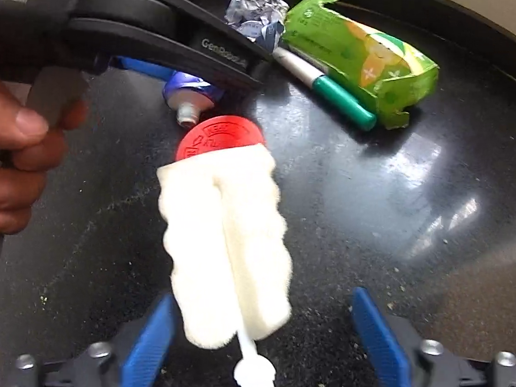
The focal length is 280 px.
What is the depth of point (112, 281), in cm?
14.5
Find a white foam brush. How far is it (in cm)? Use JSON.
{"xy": [228, 241], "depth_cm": 11.1}
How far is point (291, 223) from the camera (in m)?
0.15
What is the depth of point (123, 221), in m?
0.16
